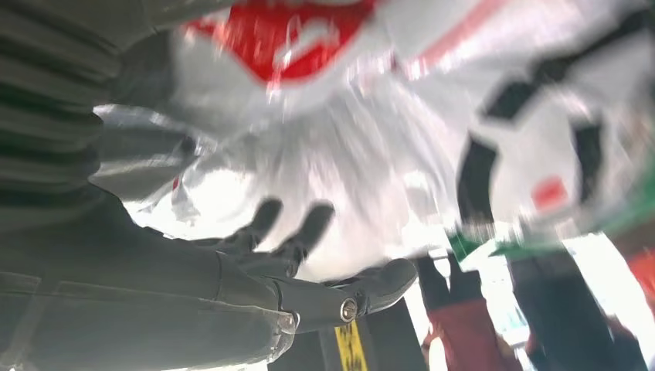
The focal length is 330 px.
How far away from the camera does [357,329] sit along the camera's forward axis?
30.1 centimetres
